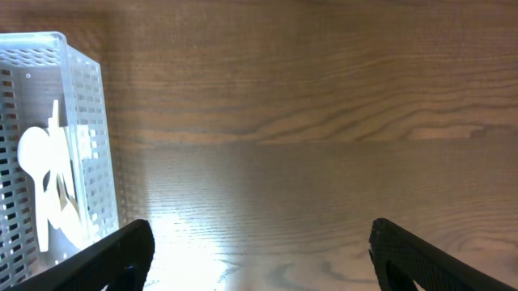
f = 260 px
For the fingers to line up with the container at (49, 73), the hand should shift 27.1 cm left.
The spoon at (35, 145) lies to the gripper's left.
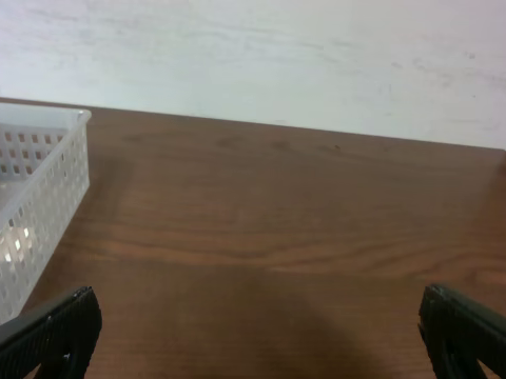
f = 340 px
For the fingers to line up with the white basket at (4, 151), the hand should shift 27.4 cm left.
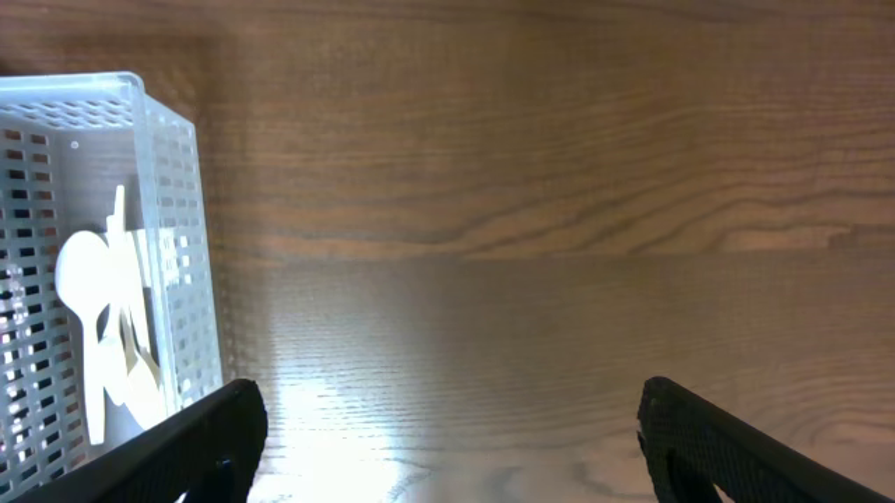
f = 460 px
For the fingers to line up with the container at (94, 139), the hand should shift 26.9 cm left.
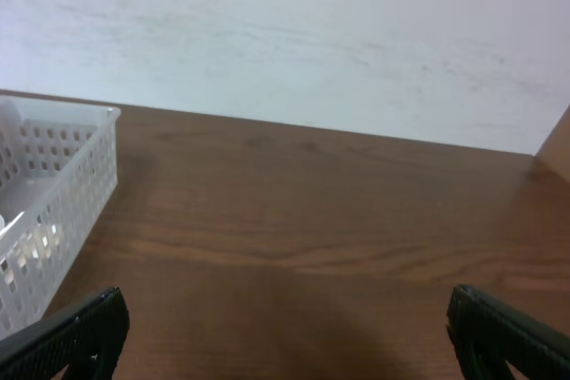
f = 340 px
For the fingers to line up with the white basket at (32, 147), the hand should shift 27.3 cm left.
